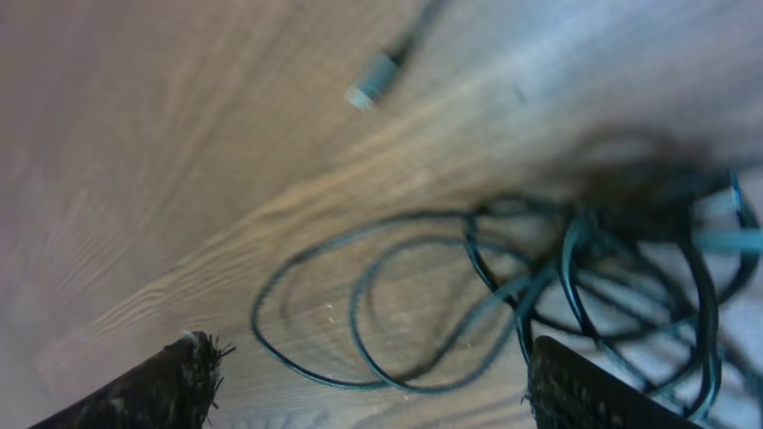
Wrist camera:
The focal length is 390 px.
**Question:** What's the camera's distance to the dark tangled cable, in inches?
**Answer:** 6.6 inches.

